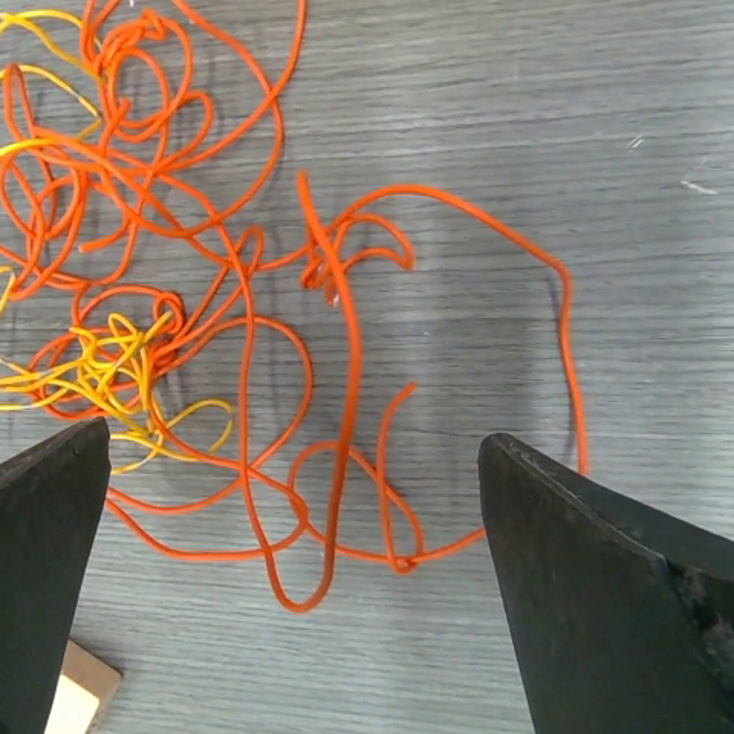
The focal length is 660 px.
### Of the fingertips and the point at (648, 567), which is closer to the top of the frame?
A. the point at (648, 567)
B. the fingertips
B.

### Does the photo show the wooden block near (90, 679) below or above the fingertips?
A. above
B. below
B.

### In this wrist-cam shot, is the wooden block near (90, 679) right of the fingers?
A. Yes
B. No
B.

